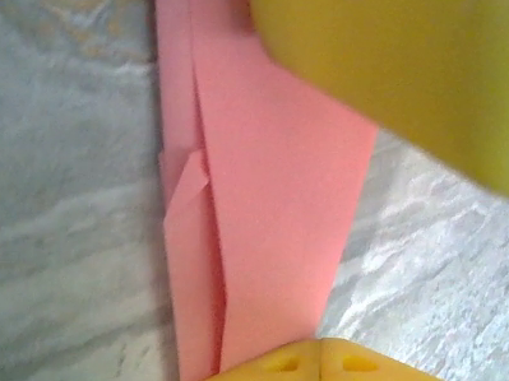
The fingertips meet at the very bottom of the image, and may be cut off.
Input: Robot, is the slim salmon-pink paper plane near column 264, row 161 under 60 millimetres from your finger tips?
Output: Yes.
